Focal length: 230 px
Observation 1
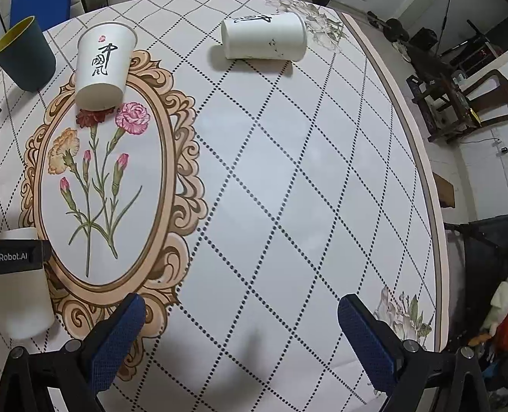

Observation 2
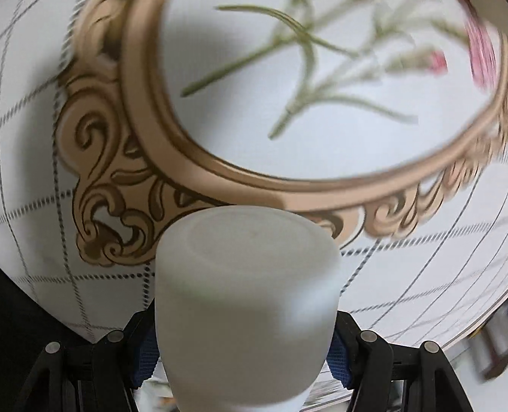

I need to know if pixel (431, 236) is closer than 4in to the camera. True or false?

false

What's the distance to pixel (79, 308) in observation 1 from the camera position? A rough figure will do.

6in or so.

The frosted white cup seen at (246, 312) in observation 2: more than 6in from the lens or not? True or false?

false

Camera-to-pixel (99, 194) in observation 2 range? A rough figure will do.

Looks like 4in.

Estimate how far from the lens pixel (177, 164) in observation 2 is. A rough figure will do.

Pixel (177, 164) in observation 2 sits about 4in away.

